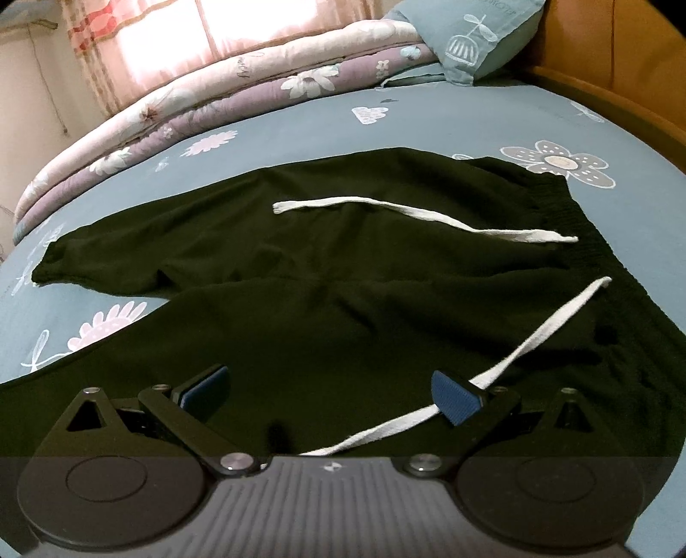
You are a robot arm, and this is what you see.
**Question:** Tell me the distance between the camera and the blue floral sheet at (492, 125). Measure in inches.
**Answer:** I'd estimate 16.5 inches.

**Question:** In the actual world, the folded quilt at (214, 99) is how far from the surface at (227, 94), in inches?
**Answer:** They're about 1.6 inches apart.

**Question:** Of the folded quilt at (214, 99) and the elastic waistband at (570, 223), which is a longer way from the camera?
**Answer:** I think the folded quilt.

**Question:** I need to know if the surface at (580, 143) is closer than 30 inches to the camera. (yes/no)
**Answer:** yes

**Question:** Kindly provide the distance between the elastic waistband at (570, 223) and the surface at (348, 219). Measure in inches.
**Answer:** The distance is about 7.3 inches.

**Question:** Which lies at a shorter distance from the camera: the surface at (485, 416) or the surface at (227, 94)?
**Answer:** Closer: the surface at (485, 416)

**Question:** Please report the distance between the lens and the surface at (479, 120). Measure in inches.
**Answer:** Maybe 17.4 inches.

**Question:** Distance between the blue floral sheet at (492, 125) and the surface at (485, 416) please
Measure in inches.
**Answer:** Approximately 20.2 inches.

